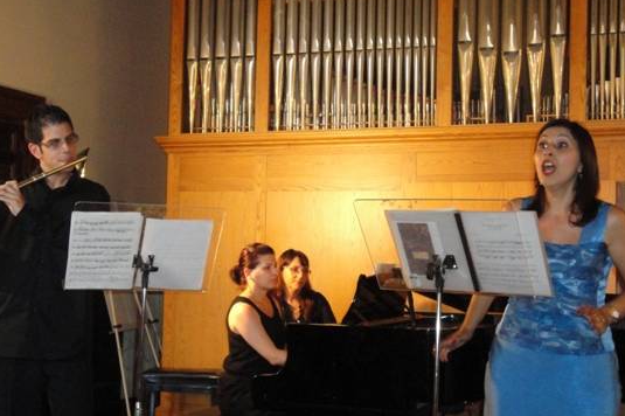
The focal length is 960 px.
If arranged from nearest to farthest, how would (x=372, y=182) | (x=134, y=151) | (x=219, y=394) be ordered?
(x=219, y=394) → (x=372, y=182) → (x=134, y=151)

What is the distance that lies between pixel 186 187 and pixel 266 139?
683 mm

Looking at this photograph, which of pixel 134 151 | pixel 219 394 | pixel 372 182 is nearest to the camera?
pixel 219 394

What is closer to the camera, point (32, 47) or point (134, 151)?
point (32, 47)

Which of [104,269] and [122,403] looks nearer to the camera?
[104,269]

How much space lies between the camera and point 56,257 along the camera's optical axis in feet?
10.4

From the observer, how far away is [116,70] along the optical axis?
7.63 meters

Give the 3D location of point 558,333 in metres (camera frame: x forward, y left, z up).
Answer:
(2.97, -0.76, -0.39)

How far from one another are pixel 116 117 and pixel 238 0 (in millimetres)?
1696

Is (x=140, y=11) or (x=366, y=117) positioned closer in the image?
(x=366, y=117)

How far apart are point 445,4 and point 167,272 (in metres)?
3.32

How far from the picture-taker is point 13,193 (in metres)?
3.03

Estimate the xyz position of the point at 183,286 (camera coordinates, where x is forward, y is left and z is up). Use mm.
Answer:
(3394, 456, -280)

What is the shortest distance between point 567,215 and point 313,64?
11.3 ft

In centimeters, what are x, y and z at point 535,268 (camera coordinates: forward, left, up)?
(284, -66, -18)

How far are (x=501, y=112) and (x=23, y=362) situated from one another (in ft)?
12.2

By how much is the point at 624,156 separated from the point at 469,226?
305 centimetres

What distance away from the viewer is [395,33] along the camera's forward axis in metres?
6.15

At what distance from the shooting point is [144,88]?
26.6 feet

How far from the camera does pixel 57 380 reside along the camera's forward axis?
3.13 m

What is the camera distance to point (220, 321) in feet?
21.0

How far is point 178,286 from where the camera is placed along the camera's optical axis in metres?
3.39

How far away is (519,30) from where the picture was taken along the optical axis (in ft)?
19.4
